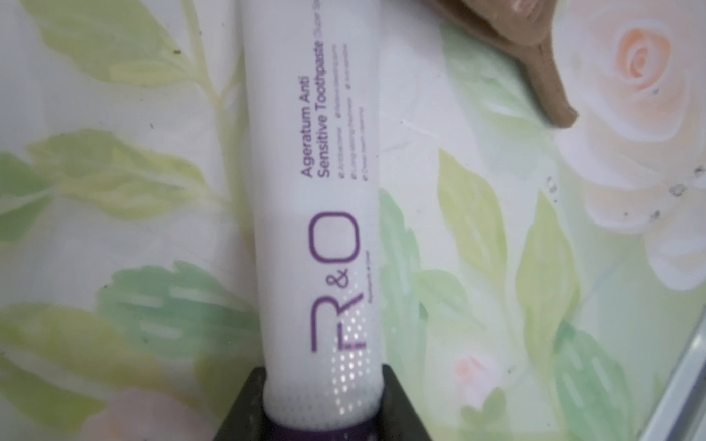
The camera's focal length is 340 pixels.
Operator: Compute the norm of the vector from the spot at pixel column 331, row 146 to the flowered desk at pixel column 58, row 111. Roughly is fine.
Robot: 3 inches
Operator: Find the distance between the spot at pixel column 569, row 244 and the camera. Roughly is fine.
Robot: 5 inches
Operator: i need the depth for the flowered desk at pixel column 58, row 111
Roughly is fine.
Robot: 3 inches
